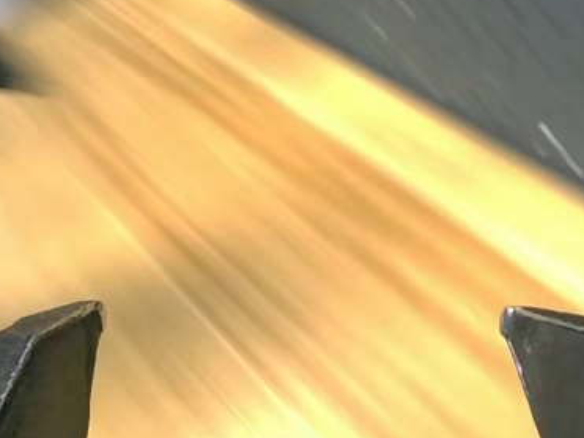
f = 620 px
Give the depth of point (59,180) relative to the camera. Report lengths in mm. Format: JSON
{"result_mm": 376}
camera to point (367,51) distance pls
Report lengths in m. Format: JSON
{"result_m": 0.41}
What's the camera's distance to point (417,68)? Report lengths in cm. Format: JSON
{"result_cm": 38}
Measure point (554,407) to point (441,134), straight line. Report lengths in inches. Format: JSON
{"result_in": 11}
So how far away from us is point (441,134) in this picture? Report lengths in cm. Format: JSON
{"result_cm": 36}
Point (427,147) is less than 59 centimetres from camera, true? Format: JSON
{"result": true}
